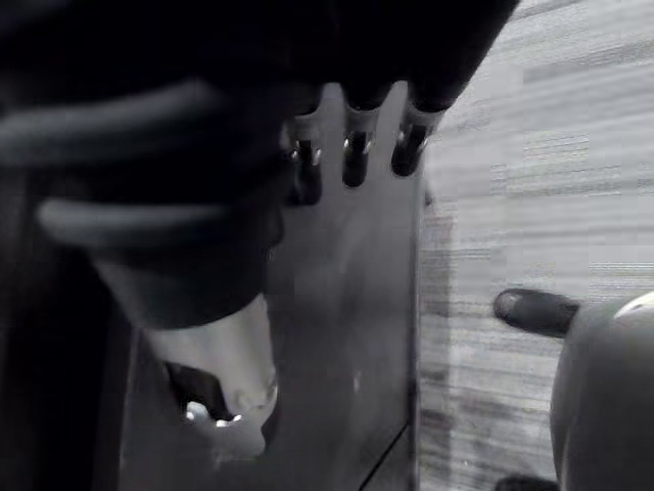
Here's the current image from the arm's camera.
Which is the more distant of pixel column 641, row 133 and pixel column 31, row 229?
pixel column 641, row 133
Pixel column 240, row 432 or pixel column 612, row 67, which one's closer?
pixel column 240, row 432
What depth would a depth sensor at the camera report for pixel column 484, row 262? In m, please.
about 0.550 m
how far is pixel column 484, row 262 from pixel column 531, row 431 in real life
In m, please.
about 0.282 m
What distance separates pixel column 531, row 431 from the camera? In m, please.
about 0.486 m
